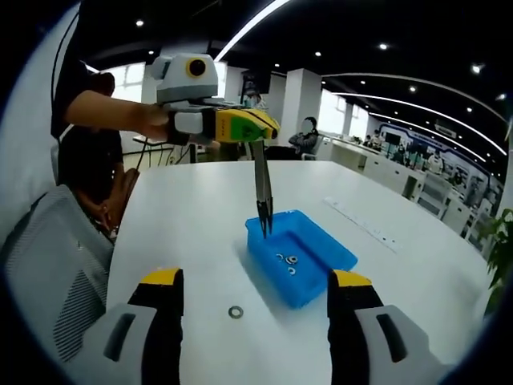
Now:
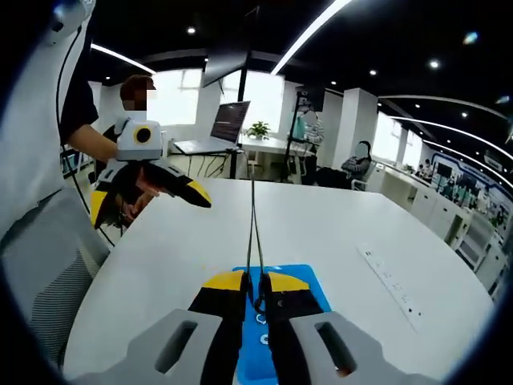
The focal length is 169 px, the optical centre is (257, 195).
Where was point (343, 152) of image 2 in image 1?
[288, 129]
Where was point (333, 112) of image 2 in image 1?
[277, 92]
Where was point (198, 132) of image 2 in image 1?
hidden
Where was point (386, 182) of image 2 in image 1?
[335, 153]
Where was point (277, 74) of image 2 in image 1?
[220, 60]
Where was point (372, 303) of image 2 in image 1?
[351, 235]
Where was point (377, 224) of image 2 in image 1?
[335, 183]
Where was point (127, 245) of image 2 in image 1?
[128, 235]
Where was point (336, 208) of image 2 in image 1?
[297, 175]
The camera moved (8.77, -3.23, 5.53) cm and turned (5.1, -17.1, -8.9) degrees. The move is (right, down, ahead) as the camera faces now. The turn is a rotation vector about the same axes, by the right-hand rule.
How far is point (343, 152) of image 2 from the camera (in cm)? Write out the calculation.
Same point in image 1: (288, 129)
Lens distortion: too large to triangulate
Depth by eye ≈ 373.5 cm
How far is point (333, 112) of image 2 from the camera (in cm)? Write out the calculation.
Same point in image 1: (277, 92)
Lens distortion: too large to triangulate
Depth by eye ≈ 394.5 cm
